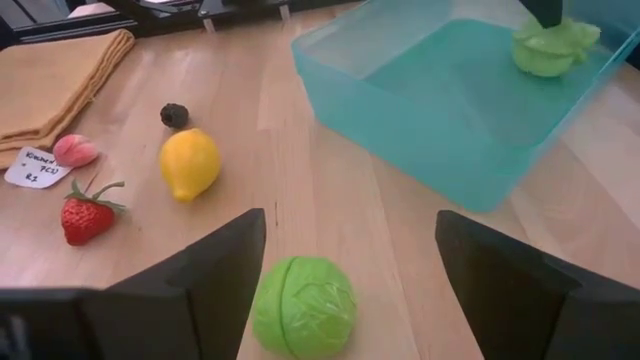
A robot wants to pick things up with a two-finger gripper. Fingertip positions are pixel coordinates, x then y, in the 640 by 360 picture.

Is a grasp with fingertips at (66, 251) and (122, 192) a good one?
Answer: Yes

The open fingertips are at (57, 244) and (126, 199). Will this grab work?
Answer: Yes

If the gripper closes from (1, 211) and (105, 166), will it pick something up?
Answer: No

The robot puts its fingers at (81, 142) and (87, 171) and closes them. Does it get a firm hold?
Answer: Yes

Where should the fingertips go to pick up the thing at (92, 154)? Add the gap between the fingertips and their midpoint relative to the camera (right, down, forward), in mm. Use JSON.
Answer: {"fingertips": [[28, 176], [122, 136]], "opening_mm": 84, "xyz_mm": [-224, -19, 298]}

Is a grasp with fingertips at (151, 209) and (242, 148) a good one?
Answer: Yes

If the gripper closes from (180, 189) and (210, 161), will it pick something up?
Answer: No

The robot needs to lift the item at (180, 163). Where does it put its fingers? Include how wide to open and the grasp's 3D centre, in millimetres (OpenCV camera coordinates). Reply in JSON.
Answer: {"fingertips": [[159, 198], [236, 155]], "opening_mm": 66, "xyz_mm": [-94, 0, 254]}

